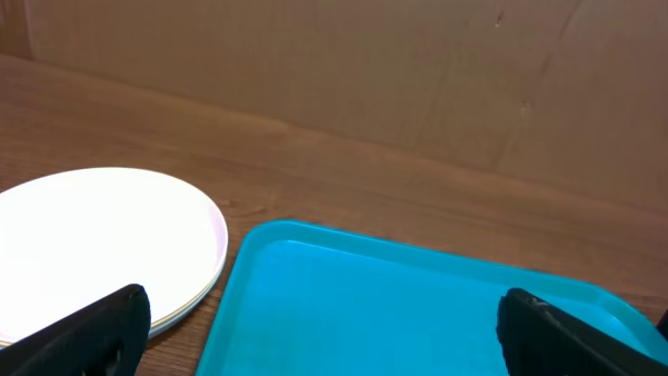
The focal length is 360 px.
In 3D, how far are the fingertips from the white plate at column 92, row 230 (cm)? 28.8
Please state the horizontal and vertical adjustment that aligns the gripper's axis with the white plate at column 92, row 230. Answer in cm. left: 19.8 and down: 10.3
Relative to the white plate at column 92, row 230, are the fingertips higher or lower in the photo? lower
